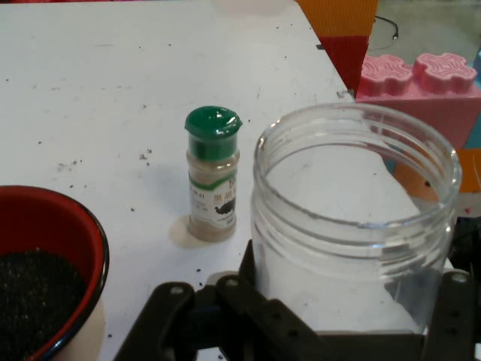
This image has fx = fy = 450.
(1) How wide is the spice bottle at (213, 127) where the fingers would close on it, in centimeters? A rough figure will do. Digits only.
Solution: 3
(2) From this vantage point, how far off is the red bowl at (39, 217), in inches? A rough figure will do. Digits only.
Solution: 12
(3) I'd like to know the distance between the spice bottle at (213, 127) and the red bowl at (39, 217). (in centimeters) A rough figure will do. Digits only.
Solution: 14
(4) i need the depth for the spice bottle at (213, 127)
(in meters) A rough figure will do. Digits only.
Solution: 0.29
